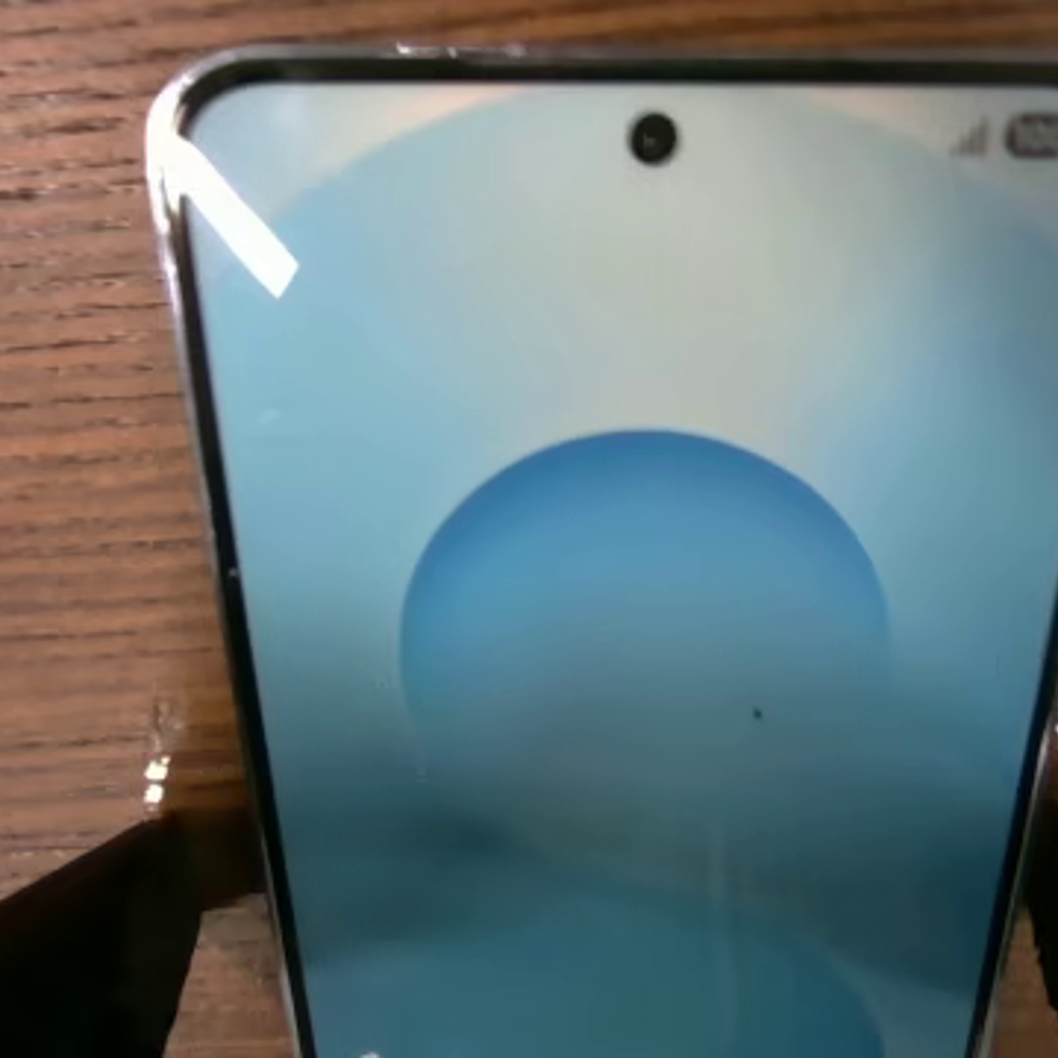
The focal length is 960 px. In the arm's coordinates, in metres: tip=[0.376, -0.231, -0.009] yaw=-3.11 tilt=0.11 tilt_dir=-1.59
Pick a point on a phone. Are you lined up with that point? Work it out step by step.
Phone: pixel (659, 324)
Spot straight below the gripper: (614, 870)
Offset right in the picture ~ 0.004 m
Offset up in the picture ~ 0.055 m
Picture right, in the arm's axes = (cos(yaw), sin(yaw)) = (cos(-3.11), sin(-3.11)) = (-1.000, -0.032)
Picture up, in the arm's axes = (-sin(yaw), cos(yaw)) = (0.032, -1.000)
Move = offset right * picture right + offset up * picture up = 0.004 * (-1.000, -0.032) + 0.055 * (0.032, -1.000) = (-0.002, -0.055) m
New position = tip + move = (0.376, -0.231) + (-0.002, -0.055) = (0.374, -0.286) m
Length of the move = sqrt((-0.002)**2 + (-0.055)**2) = 0.055 m
Lined up (within 0.02 m)? 0.055 >= 0.02, so no
